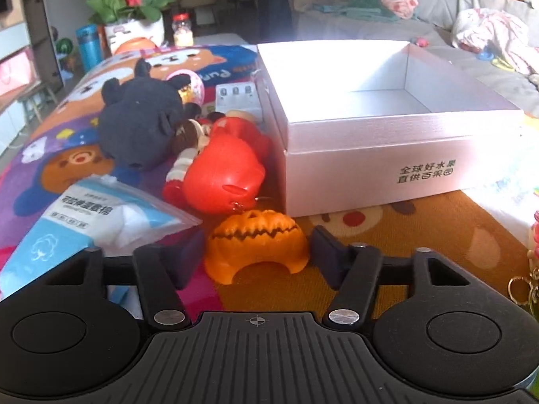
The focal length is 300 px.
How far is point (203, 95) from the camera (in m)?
0.33
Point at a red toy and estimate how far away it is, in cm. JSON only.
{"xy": [223, 179], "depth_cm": 16.6}
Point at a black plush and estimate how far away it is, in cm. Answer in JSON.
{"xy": [141, 113], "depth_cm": 21.5}
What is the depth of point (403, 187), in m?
0.18
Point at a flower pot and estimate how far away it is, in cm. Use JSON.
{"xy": [117, 33], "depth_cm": 94.3}
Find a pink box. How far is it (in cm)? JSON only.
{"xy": [368, 122], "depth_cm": 14.9}
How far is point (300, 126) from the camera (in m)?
0.15
